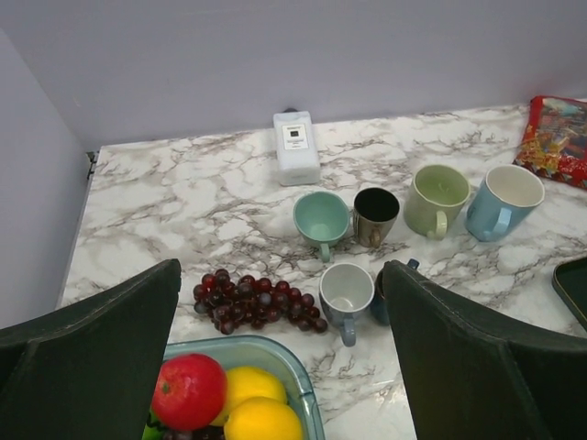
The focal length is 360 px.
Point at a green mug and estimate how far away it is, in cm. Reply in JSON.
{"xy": [438, 192], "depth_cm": 60.6}
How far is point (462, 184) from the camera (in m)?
0.563
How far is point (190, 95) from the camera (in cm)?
68.8
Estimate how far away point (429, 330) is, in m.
0.099
